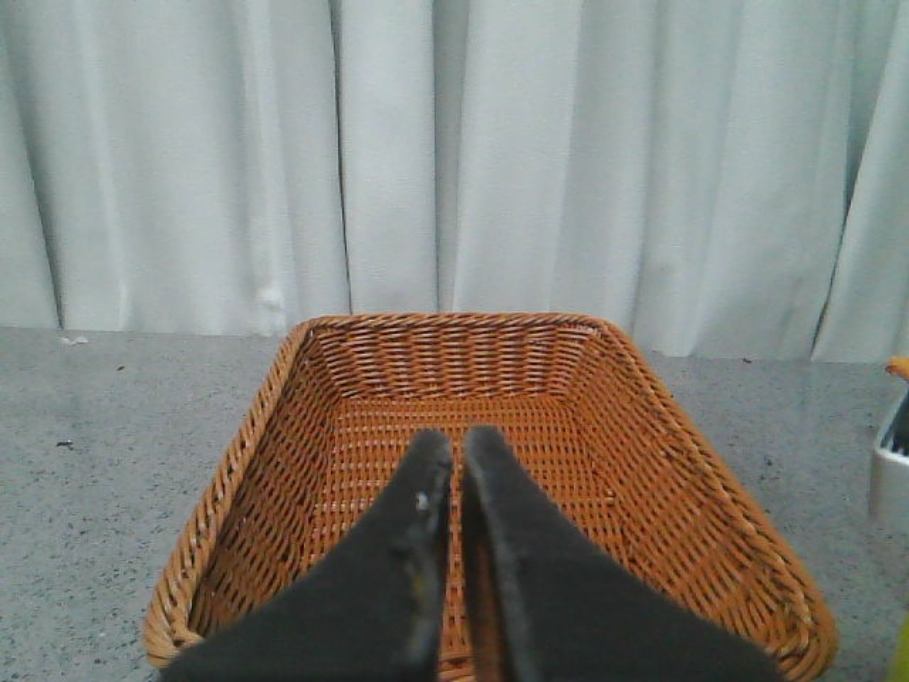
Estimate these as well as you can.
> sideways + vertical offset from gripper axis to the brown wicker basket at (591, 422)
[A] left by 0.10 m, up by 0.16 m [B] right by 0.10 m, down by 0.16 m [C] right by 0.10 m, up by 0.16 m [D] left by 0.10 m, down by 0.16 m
[B]
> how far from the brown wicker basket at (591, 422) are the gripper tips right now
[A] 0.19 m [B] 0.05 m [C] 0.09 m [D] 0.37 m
[D]
